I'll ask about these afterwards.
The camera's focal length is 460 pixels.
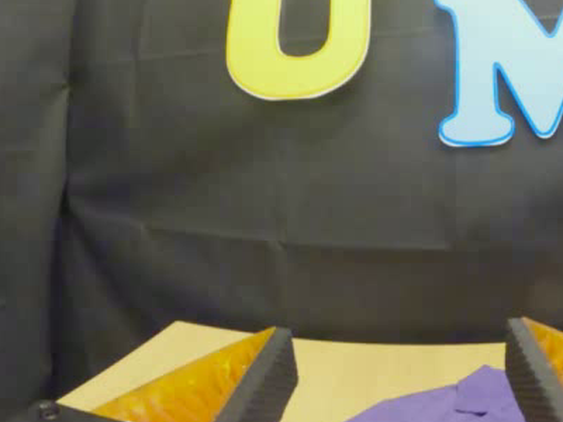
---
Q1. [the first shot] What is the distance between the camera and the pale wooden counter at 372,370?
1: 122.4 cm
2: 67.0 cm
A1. 2

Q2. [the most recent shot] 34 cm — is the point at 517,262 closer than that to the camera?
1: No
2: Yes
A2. 1

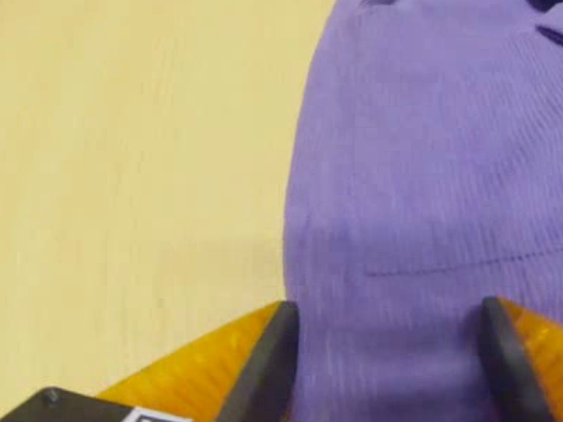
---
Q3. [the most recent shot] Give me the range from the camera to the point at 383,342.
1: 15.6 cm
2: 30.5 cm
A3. 1

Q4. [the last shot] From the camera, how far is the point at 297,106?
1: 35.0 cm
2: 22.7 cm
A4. 2

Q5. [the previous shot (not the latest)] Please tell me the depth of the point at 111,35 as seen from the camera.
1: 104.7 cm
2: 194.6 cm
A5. 1

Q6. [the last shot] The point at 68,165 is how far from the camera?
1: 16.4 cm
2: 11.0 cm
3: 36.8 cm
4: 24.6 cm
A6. 4

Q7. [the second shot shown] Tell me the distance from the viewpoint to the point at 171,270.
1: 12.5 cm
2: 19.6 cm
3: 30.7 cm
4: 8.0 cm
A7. 2

